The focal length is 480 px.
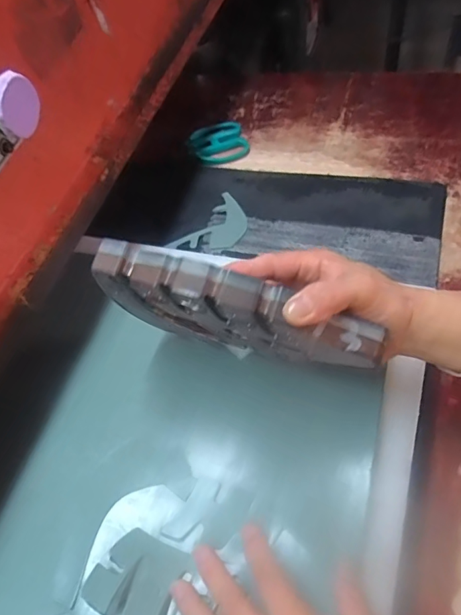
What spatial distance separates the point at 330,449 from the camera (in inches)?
13.64

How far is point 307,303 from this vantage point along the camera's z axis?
0.275 m

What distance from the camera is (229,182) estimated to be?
2.057 feet

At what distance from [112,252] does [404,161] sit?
0.455 meters

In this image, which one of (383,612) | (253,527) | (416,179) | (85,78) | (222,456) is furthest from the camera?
(416,179)

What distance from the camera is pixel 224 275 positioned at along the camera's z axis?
0.942 ft

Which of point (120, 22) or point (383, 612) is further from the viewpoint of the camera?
point (120, 22)

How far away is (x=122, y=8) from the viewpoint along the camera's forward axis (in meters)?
0.509

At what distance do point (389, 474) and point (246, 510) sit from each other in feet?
0.339

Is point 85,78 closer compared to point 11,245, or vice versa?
point 11,245

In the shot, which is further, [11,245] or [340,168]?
[340,168]

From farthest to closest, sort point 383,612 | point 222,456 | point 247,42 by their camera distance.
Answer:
point 247,42 → point 222,456 → point 383,612

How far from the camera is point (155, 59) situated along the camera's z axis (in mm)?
591

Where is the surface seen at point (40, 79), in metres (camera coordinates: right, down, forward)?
(-0.156, -0.185, 0.408)

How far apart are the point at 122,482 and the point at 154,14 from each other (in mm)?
520

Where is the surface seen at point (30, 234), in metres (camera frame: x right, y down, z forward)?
(-0.167, -0.060, 0.407)

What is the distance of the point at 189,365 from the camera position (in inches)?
15.68

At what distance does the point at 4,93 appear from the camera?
1.065 feet

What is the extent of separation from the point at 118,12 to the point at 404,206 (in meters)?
0.362

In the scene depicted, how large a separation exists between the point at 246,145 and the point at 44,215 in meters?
0.341

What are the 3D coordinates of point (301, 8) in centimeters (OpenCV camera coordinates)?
(13.6, -57.4, 97.5)

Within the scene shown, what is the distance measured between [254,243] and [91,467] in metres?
0.302

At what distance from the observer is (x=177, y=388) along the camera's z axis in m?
0.391
